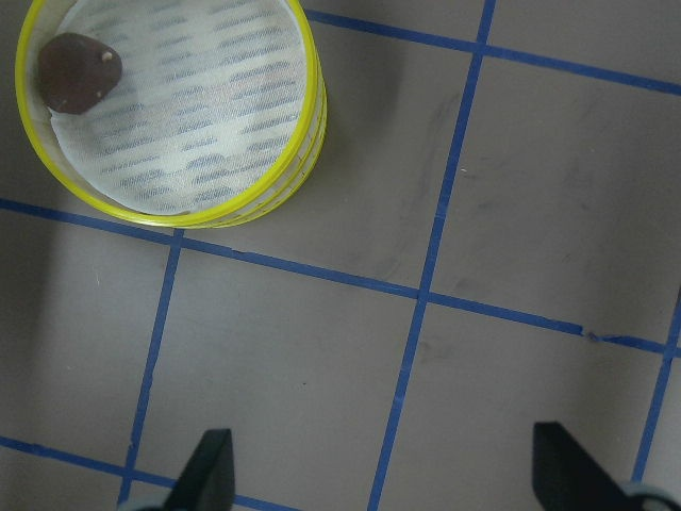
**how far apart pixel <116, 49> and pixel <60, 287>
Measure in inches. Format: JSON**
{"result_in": 9.5}

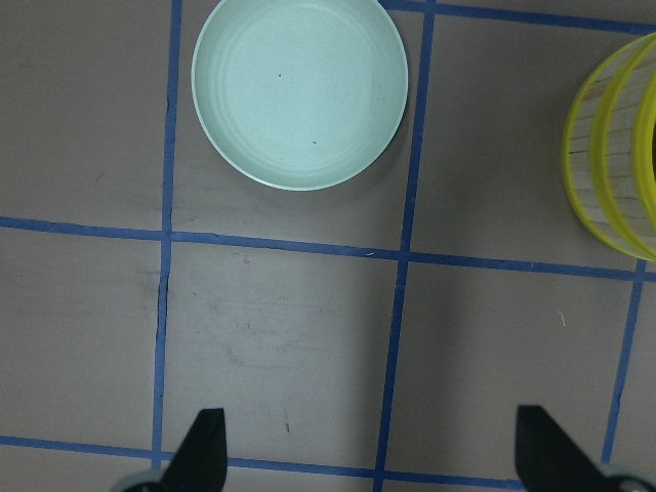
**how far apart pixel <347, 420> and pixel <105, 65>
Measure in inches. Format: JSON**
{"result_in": 17.1}

